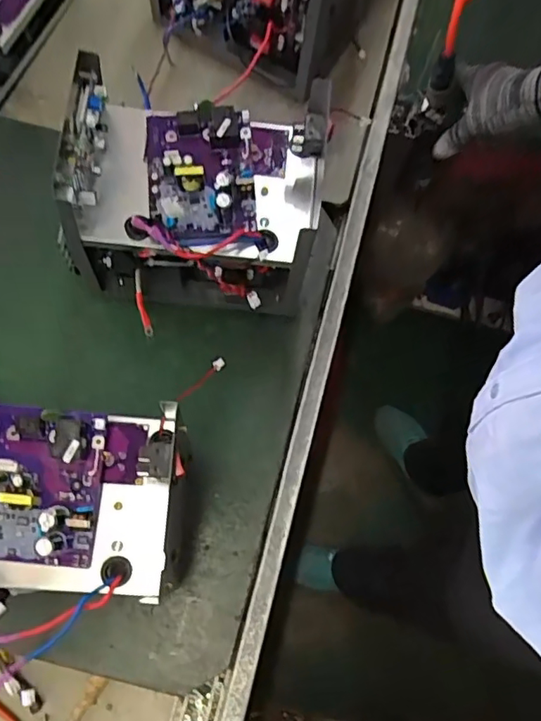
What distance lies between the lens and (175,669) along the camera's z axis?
1.696 feet

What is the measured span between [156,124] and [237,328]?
22.1 centimetres

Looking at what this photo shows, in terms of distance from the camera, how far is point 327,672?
46.36 inches

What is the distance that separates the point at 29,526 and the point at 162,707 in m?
0.305

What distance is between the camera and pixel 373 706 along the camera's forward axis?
1.140m

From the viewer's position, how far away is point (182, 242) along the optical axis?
1.735 feet

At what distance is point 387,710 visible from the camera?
1137 mm

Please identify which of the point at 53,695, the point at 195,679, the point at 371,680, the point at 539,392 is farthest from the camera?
the point at 371,680

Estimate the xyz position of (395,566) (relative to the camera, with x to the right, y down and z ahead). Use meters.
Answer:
(0.258, 0.428, 1.102)

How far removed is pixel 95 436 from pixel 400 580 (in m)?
0.795

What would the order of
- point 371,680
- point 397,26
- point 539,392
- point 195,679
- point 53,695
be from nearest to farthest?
1. point 539,392
2. point 195,679
3. point 53,695
4. point 397,26
5. point 371,680

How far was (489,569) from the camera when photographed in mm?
395

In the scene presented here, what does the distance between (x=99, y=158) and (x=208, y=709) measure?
0.578m

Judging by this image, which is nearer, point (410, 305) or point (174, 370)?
point (174, 370)

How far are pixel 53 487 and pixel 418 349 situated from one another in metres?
1.115

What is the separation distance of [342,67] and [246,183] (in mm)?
371

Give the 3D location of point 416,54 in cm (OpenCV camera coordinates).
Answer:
(20.3, -41.8, 84.3)

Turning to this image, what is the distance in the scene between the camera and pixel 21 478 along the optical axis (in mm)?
430

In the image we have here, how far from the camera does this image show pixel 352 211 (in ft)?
2.380

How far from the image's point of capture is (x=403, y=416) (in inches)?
55.45

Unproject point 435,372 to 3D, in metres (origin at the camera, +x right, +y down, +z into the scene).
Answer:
(0.415, 0.037, 1.414)

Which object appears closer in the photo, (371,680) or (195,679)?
(195,679)
